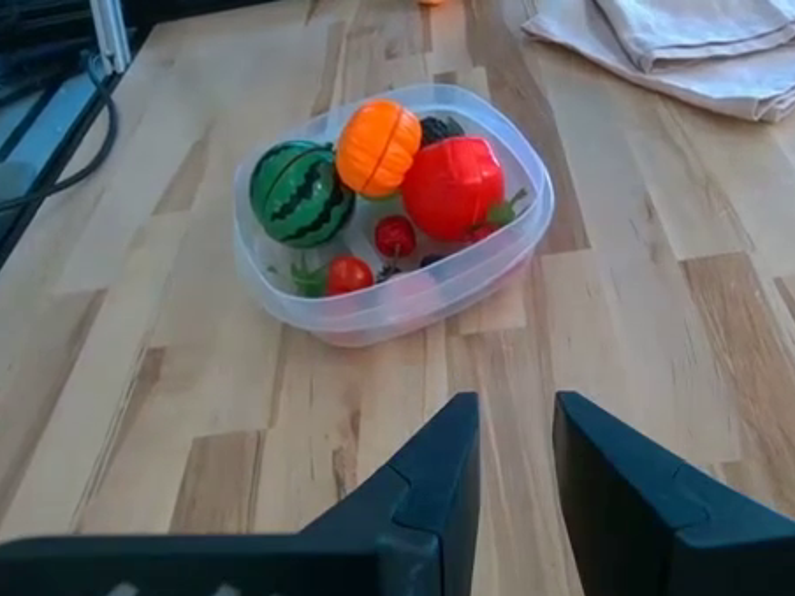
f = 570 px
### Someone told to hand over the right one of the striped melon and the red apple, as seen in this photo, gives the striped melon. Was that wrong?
Yes

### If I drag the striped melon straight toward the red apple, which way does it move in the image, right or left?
Right

